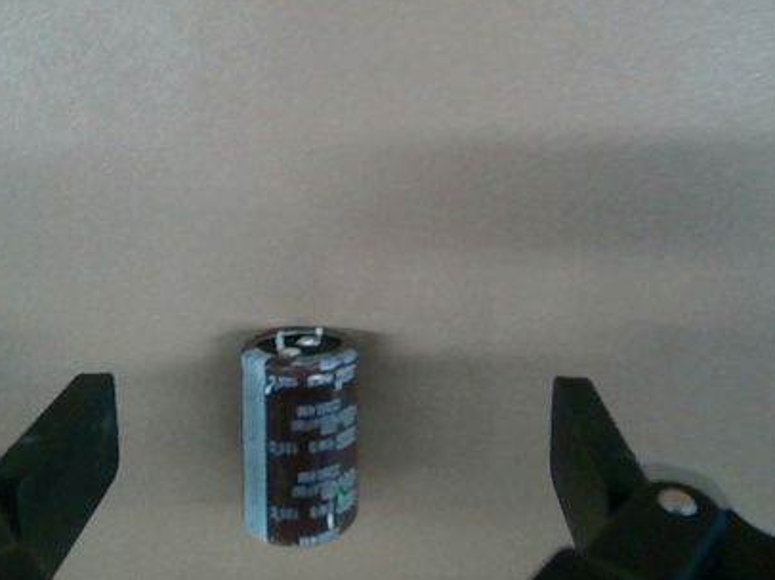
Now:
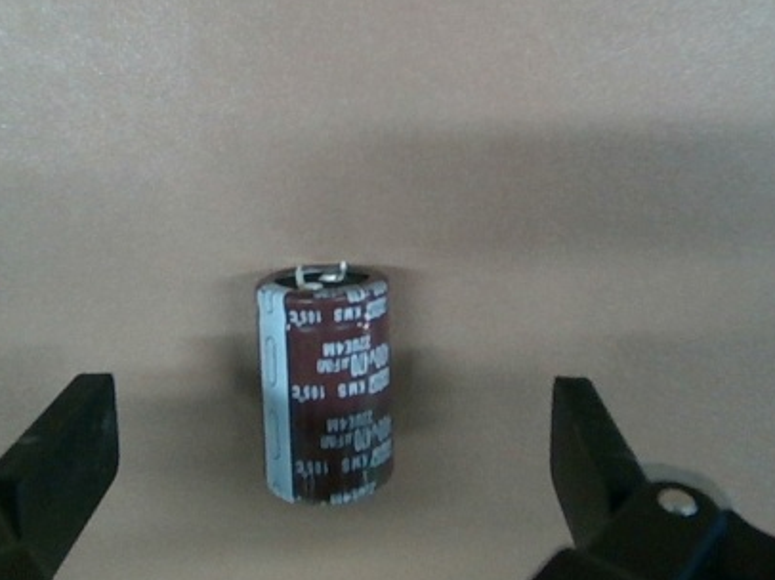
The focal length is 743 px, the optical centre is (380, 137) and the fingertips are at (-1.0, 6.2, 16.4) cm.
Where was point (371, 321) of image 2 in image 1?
[341, 385]
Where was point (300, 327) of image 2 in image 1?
[278, 391]
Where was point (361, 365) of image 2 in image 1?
[330, 425]
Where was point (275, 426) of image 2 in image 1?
[253, 475]
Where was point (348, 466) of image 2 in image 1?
[315, 513]
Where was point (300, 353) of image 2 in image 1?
[277, 414]
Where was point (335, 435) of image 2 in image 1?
[305, 486]
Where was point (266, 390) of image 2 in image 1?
[246, 442]
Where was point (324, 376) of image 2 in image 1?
[297, 434]
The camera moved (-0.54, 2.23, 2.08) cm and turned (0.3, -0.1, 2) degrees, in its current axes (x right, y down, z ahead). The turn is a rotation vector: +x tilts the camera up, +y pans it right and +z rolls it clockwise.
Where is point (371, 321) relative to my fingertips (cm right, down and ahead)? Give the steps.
Match in image 1: (341, 385)
Lens distortion: small
Corrected for the turn = (341, 385) rotated by (-0.3, 0.1, -2) degrees = (351, 391)
Parallax in y = 391 - 321 = 70 px
Pixels from centre = 391 - 137 = 254 px
Depth = (focal length * move down - pixels from centre * move ahead) / parallax = (743 * 2.23 - 254 * 2.08) / 70 = (1656.89 - 528.32) / 70 = 1128.57 / 70 = 16.1 cm
Right of the camera = (x - centre x) * depth / focal length = (371 - 380) * 16.1 / 743 = -0.2 cm
Down from the camera = (y - centre y) * depth / focal length = (321 - 137) * 16.1 / 743 = 4.0 cm
From the fingertips = (right, down, depth) - fingertips = (-0.2, 4.0, 16.1) - (-1.0, 6.2, 16.4) = (0.8, -2.2, -0.3) cm
Between the fingers? no
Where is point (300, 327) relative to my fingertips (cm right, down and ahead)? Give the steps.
Match in image 1: (278, 391)
Lens distortion: small
Corrected for the turn = (278, 391) rotated by (-0.3, 0.1, -2) degrees = (288, 399)
Parallax in y = 399 - 327 = 72 px
Pixels from centre = 399 - 137 = 262 px
Depth = (focal length * move down - pixels from centre * move ahead) / parallax = (743 * 2.23 - 262 * 2.08) / 72 = (1656.89 - 544.96) / 72 = 1111.93 / 72 = 15.4 cm
Right of the camera = (x - centre x) * depth / focal length = (300 - 380) * 15.4 / 743 = -1.7 cm
Down from the camera = (y - centre y) * depth / focal length = (327 - 137) * 15.4 / 743 = 3.9 cm
From the fingertips = (right, down, depth) - fingertips = (-1.7, 3.9, 15.4) - (-1.0, 6.2, 16.4) = (-0.7, -2.3, -1.0) cm
Between the fingers? no
